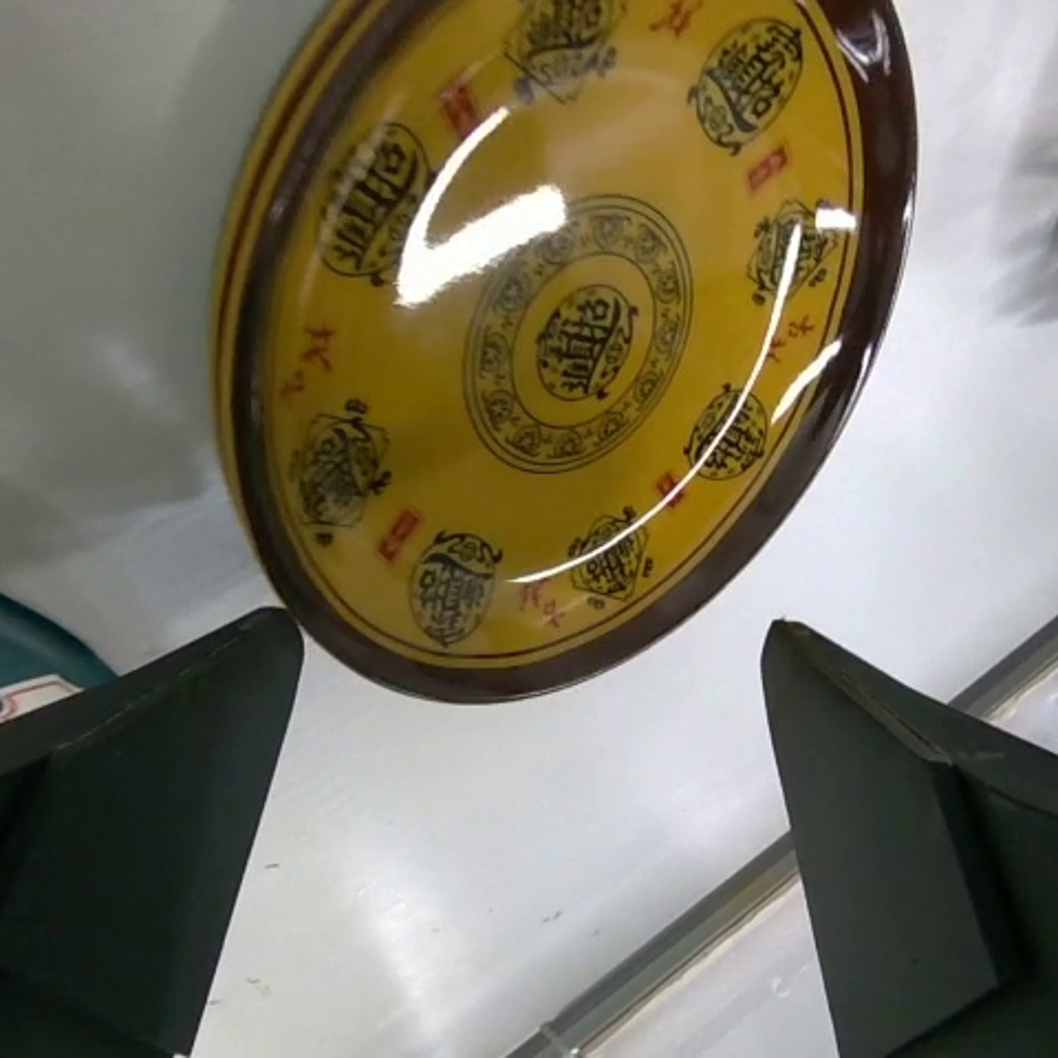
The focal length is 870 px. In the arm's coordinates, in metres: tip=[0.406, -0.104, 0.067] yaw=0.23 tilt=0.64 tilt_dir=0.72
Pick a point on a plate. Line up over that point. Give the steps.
Plate: pixel (563, 254)
Where the gripper would land: (446, 549)
Offset right in the image ~ 0.027 m
Offset up in the image ~ 0.053 m
Image right, in the arm's axes = (cos(yaw), sin(yaw)) = (cos(0.23), sin(0.23)) = (0.974, 0.228)
Image up, in the arm's axes = (-sin(yaw), cos(yaw)) = (-0.228, 0.974)
Move = offset right * image right + offset up * image up = 0.027 * (0.974, 0.228) + 0.053 * (-0.228, 0.974) = (0.014, 0.058) m
Goal = tip + move = (0.406, -0.104) + (0.014, 0.058) = (0.420, -0.046) m
Distance to move = sqrt(0.014**2 + 0.058**2) = 0.060 m
Lined up already (within 0.02 m)? 0.060 >= 0.02, so no
